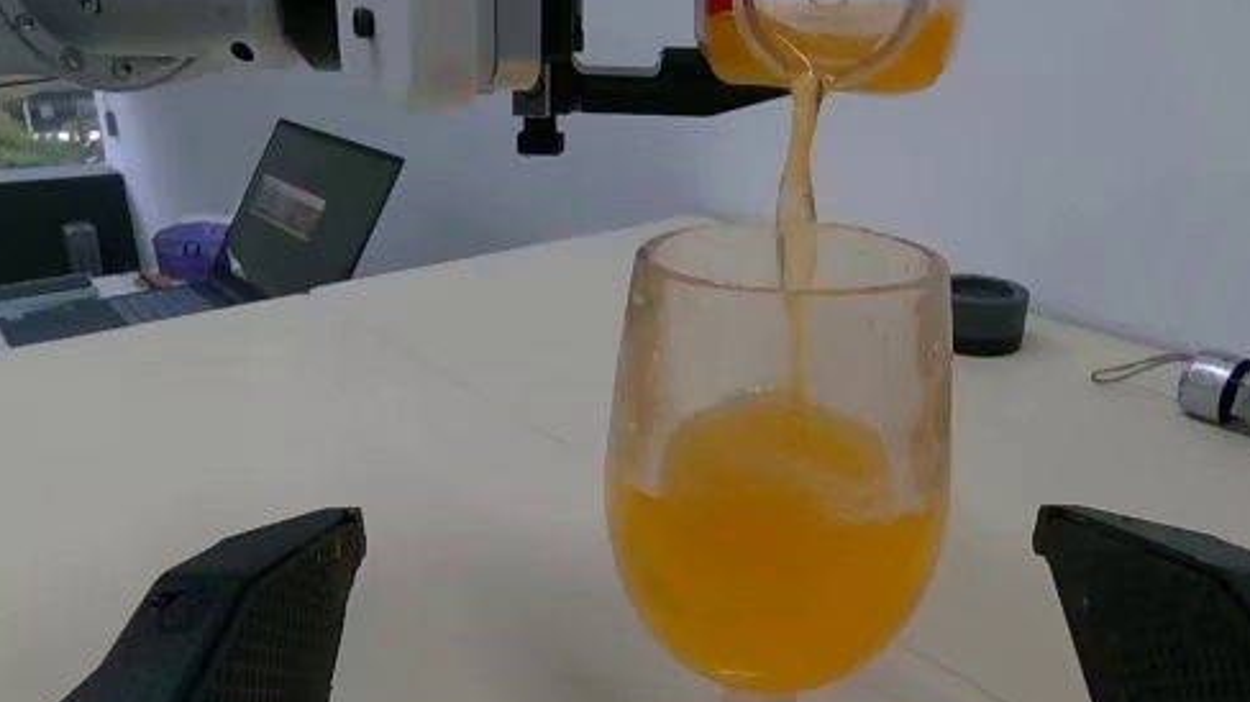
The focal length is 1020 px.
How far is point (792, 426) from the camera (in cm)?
17.5
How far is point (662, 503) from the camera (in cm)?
18.9
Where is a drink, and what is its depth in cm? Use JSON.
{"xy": [774, 564], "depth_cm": 18.1}
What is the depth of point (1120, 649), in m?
0.088
